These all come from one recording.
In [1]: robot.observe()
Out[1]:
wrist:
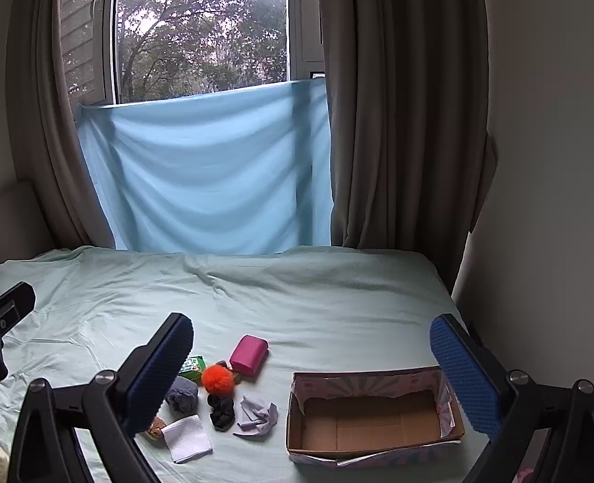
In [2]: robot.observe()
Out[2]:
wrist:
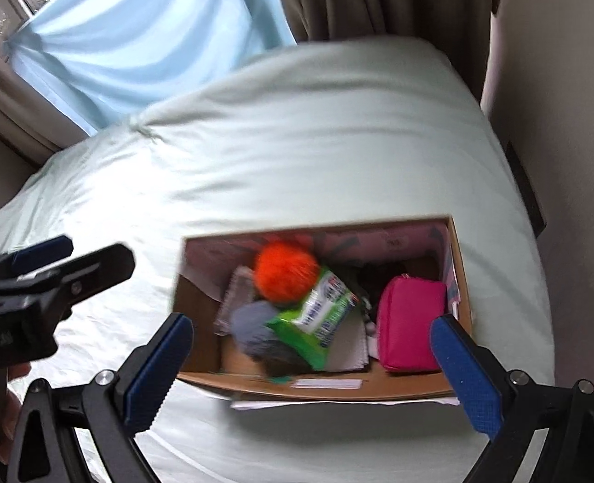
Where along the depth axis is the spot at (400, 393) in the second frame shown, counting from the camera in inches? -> 7.8 inches
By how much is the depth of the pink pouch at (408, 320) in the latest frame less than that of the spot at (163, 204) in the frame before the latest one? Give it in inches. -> 38.9 inches
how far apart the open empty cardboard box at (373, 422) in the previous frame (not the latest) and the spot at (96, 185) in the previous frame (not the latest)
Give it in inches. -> 60.3 inches
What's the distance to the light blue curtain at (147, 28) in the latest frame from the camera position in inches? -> 26.8 inches
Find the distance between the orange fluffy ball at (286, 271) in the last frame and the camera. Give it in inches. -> 11.4 inches
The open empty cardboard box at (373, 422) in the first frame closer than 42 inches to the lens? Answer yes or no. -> yes
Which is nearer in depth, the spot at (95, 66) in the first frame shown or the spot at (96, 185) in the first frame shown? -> the spot at (95, 66) in the first frame shown
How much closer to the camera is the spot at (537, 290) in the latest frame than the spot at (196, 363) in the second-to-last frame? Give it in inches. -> 14.7 inches
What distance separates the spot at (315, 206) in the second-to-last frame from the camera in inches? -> 47.8 inches
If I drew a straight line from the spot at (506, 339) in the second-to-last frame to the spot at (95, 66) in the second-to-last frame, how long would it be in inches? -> 79.4 inches
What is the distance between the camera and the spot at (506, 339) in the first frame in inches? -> 25.7 inches
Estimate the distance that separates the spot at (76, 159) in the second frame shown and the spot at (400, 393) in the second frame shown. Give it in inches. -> 48.4 inches
